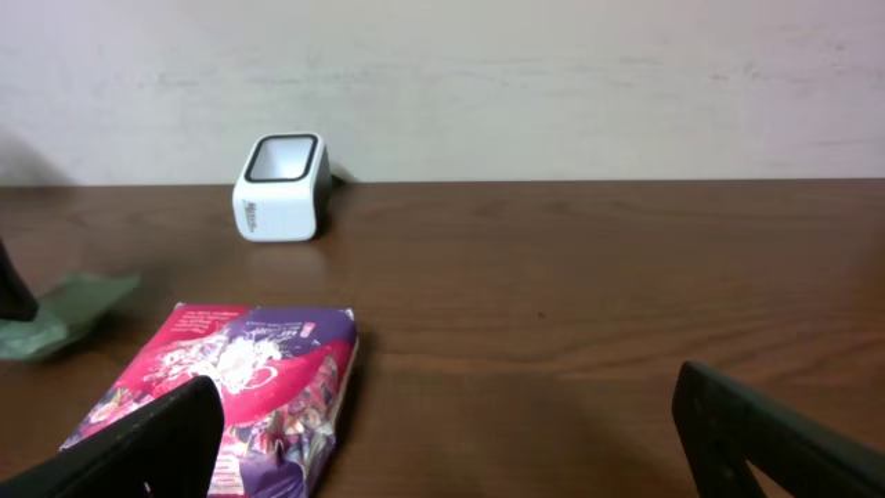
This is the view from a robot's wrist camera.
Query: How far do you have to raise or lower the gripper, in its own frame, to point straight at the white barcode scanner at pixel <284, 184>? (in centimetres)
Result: down by 6.4 centimetres
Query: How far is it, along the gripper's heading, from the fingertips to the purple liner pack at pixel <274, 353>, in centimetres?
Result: 13.6 centimetres
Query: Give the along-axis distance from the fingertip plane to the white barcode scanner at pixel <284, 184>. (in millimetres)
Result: 381 millimetres
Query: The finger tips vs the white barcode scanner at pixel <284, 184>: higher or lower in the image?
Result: lower
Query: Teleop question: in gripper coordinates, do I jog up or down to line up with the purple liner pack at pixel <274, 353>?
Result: down
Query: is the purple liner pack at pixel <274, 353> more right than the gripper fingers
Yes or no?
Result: no
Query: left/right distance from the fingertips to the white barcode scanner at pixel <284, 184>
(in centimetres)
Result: left by 16.4 centimetres
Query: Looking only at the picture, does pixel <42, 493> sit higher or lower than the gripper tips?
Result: lower
